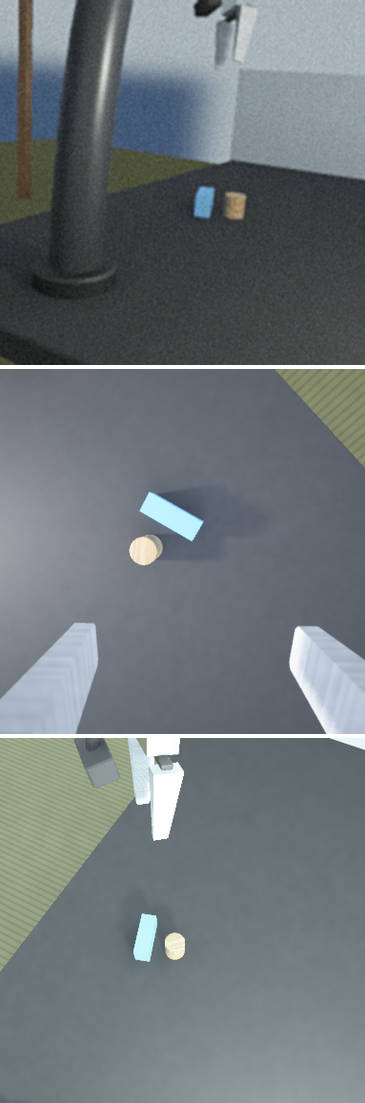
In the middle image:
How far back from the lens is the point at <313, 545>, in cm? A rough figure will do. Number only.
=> 34
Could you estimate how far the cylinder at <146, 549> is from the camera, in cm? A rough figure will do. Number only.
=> 32
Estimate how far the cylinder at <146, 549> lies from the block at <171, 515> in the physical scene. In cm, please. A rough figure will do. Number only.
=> 5
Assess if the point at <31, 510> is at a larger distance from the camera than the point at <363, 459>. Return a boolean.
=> False
